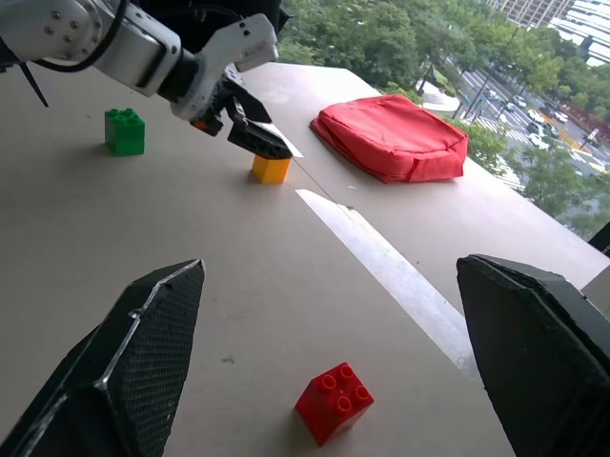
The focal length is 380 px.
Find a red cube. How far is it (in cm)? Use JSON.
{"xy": [334, 403], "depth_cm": 22.4}
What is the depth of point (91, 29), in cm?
28.2
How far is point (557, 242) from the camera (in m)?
0.519
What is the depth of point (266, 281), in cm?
32.6
